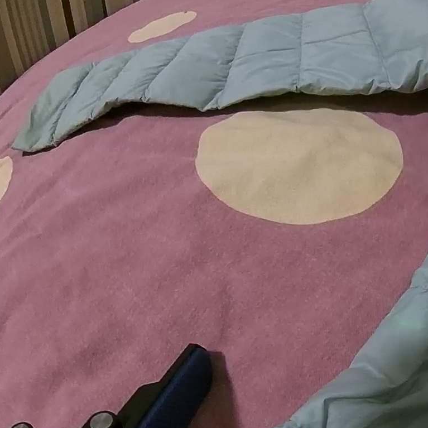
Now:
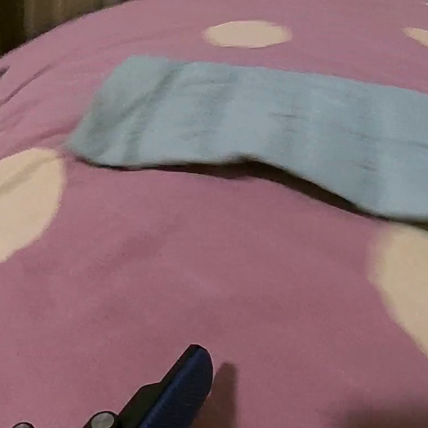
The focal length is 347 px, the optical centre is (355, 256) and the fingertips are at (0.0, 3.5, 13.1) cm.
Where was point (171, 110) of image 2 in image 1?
[80, 95]
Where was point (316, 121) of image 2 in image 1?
[179, 62]
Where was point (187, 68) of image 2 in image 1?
[100, 63]
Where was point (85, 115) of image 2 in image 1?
[26, 123]
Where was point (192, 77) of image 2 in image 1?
[100, 68]
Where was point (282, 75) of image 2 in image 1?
[173, 41]
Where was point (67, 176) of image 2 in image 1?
[14, 166]
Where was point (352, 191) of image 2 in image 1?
[199, 100]
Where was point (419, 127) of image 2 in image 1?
[279, 37]
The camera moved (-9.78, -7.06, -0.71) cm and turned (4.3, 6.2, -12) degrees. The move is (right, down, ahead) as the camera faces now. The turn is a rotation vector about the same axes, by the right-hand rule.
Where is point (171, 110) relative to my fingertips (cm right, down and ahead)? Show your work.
Same point in image 1: (80, 95)
Lens distortion: too large to triangulate
Depth by eye ≈ 19.0 cm
Right of the camera ≈ -12.1 cm
Down from the camera ≈ -9.6 cm
Offset = (right, down, depth) - fingertips = (-12.1, -9.6, 19.0) - (0.0, 3.5, 13.1) = (-12.1, -13.1, 5.9) cm
Between the fingers? no
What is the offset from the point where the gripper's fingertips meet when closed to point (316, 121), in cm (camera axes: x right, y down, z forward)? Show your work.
Same point in image 1: (179, 62)
Lens distortion: too large to triangulate
Depth by eye ≈ 20.8 cm
Right of the camera ≈ -2.5 cm
Down from the camera ≈ -8.6 cm
Offset = (right, down, depth) - fingertips = (-2.5, -8.6, 20.8) - (0.0, 3.5, 13.1) = (-2.5, -12.1, 7.7) cm
Between the fingers? no
